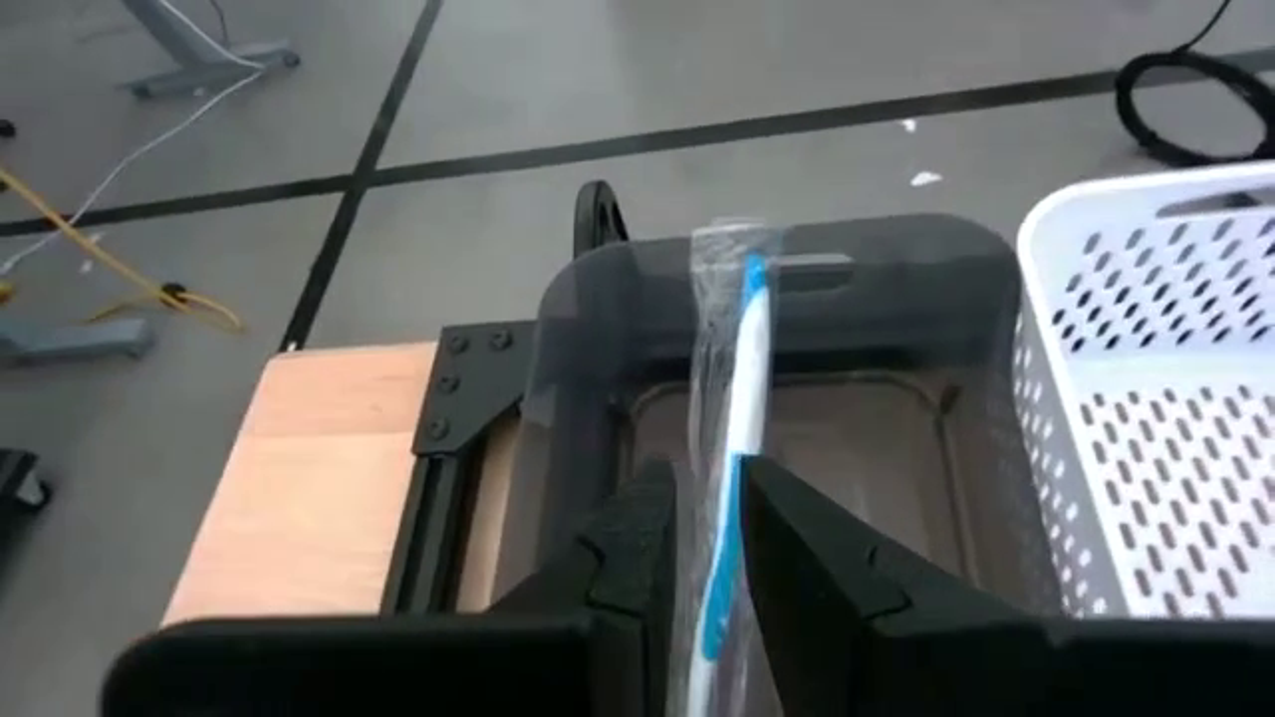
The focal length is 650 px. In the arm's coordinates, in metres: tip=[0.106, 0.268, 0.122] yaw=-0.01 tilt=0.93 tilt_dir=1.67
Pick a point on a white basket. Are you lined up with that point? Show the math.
White basket: at (1168, 379)
Spot straight below the gripper: (727, 591)
Offset right in the picture: about 0.157 m
Offset up in the picture: about 0.074 m
Picture right, in the arm's axes = (cos(yaw), sin(yaw)) = (cos(-0.01), sin(-0.01)) = (1.000, -0.010)
Picture up, in the arm's axes = (-sin(yaw), cos(yaw)) = (0.010, 1.000)
Move = offset right * picture right + offset up * picture up = 0.157 * (1.000, -0.010) + 0.074 * (0.010, 1.000) = (0.158, 0.072) m
Target = tip + move = (0.106, 0.268) + (0.158, 0.072) = (0.264, 0.340) m
Distance to move = sqrt(0.158^2 + 0.072^2) = 0.174 m
Lined up (within 0.02 m)? 0.174 >= 0.02, so no
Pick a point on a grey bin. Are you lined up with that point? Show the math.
Grey bin: at (799, 379)
Spot straight below the gripper: (727, 591)
Offset right in the picture: about 0.033 m
Offset up in the picture: about 0.091 m
Picture right, in the arm's axes = (cos(yaw), sin(yaw)) = (cos(-0.01), sin(-0.01)) = (1.000, -0.010)
Picture up, in the arm's axes = (-sin(yaw), cos(yaw)) = (0.010, 1.000)
Move = offset right * picture right + offset up * picture up = 0.033 * (1.000, -0.010) + 0.091 * (0.010, 1.000) = (0.034, 0.091) m
Target = tip + move = (0.106, 0.268) + (0.034, 0.091) = (0.140, 0.359) m
Distance to move = sqrt(0.034^2 + 0.091^2) = 0.097 m
Lined up (within 0.02 m)? 0.097 >= 0.02, so no
